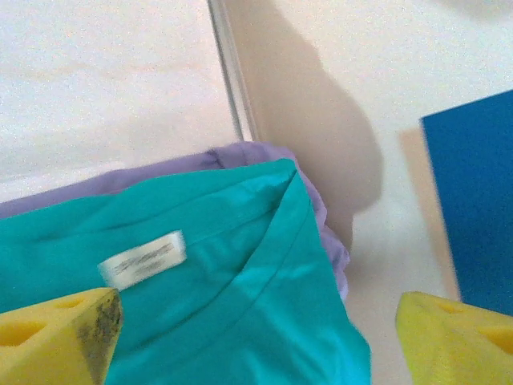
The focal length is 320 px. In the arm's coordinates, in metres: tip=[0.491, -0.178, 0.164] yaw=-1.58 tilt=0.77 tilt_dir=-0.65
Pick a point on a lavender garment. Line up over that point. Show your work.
Lavender garment: at (120, 180)
Where the gripper would land: (179, 273)
Gap right in the picture ≈ -0.026 m
Gap up in the picture ≈ 0.052 m
Picture right, in the arm's axes = (cos(yaw), sin(yaw)) = (cos(-1.58), sin(-1.58)) = (-0.009, -1.000)
Picture up, in the arm's axes = (-sin(yaw), cos(yaw)) = (1.000, -0.009)
Move = gap right × picture right + gap up × picture up = -0.026 × (-0.009, -1.000) + 0.052 × (1.000, -0.009) = (0.052, 0.026) m
Goal = tip + move = (0.491, -0.178) + (0.052, 0.026) = (0.543, -0.152) m
Length of the move = √(0.052² + 0.026²) = 0.058 m
Lined up before moving (within 0.02 m)? 0.058 ≥ 0.02, so no
